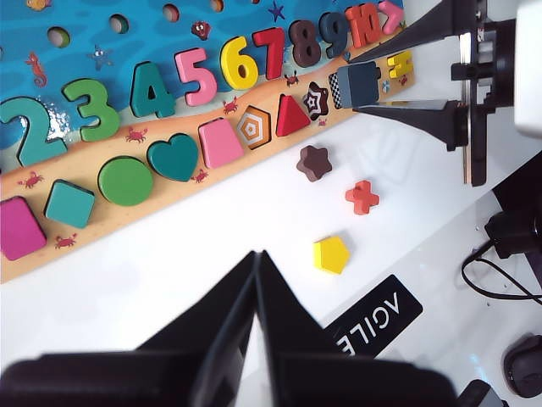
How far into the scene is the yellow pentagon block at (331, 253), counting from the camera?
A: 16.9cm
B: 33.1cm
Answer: B: 33.1cm
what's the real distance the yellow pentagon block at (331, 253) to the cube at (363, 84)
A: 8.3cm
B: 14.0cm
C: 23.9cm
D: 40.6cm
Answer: B: 14.0cm
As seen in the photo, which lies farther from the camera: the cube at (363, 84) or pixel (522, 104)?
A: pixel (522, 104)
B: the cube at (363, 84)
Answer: B: the cube at (363, 84)
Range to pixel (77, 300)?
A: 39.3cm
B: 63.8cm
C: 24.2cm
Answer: C: 24.2cm
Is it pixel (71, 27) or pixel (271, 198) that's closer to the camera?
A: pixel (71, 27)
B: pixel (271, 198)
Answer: A: pixel (71, 27)
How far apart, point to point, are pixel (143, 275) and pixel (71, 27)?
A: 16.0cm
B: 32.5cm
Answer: A: 16.0cm
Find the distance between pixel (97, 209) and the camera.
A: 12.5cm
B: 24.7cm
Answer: B: 24.7cm
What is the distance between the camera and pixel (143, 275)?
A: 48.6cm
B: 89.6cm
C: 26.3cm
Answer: C: 26.3cm
